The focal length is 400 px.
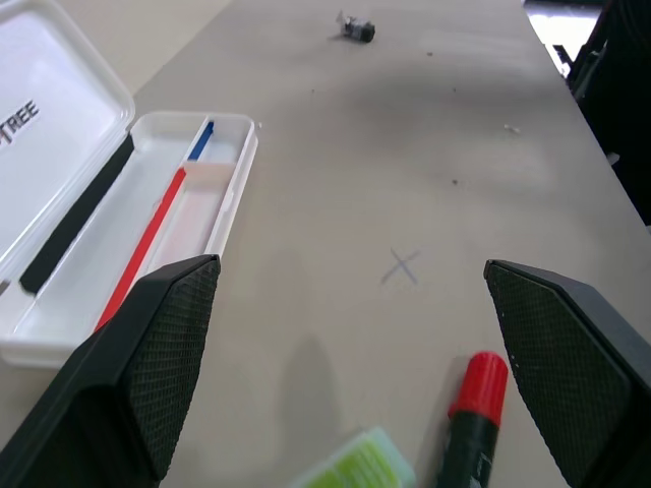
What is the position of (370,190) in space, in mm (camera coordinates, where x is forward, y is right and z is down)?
(241, 27, -33)

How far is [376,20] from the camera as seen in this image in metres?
0.44

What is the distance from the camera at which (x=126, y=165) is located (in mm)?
275

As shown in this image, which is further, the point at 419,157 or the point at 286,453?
the point at 419,157

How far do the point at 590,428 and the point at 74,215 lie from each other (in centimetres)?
27.2

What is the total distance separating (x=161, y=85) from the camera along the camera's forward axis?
353 mm

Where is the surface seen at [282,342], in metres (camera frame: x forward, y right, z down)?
(0.179, -0.019, 0.043)

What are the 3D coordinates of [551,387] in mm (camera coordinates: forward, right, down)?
(74, 42, 26)

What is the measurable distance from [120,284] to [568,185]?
0.877 feet

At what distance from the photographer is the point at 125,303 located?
70 millimetres

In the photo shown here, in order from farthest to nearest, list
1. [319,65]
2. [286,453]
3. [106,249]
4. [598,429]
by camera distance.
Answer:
1. [319,65]
2. [106,249]
3. [286,453]
4. [598,429]

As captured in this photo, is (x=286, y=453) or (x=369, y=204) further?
(x=369, y=204)

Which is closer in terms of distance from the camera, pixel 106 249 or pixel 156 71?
pixel 106 249

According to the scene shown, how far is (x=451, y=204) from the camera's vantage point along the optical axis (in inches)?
9.25

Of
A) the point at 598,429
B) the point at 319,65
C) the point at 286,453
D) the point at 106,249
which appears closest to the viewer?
the point at 598,429

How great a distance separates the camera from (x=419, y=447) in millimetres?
149

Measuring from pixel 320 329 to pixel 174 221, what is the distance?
11.5cm

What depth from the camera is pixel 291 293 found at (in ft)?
0.64

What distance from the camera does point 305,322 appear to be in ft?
0.61

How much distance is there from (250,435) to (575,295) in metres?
0.13

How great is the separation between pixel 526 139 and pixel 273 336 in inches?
9.05

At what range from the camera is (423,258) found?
0.676ft

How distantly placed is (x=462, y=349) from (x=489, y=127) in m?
0.19
